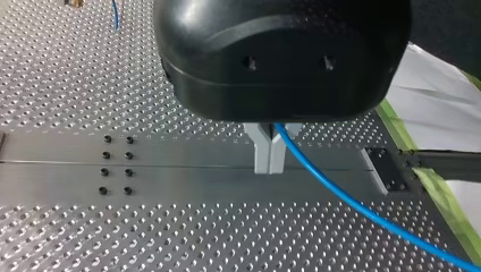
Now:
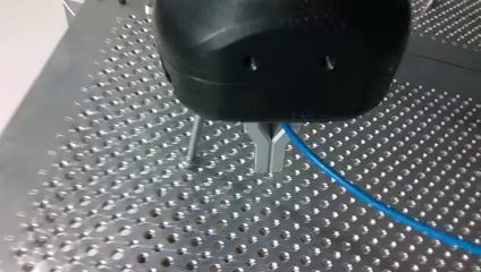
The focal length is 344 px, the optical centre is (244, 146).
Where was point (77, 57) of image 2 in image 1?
out of view
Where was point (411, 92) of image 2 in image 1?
[248, 214]
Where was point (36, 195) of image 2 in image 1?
out of view
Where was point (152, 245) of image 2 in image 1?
out of view
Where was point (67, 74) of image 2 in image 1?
out of view
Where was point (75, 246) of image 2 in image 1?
out of view
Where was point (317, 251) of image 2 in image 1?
out of view
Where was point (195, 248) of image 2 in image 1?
out of view
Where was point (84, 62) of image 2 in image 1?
out of view
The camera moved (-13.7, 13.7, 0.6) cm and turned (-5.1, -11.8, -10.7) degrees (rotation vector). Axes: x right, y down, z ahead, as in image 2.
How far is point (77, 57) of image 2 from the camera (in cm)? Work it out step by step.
In image 1: out of view, so can't triangulate
Depth ≈ 38.2 cm
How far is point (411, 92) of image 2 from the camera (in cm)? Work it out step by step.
In image 1: (248, 214)
Lens distortion: small
Without the rotation = (248, 214) rotated by (5.1, 11.8, 10.7) degrees = (309, 190)
Disparity in x = 309 − 411 = -102 px
Pixels from centre = 309 − 244 = 65 px
Depth = (focal length × move right − pixels from centre × move ahead) ÷ disparity = (344 × (-13.7) − 65 × 0.6) ÷ (-102) = (-4712.8 − 39) ÷ (-102) = -4751.8 ÷ (-102) = 46.6 cm
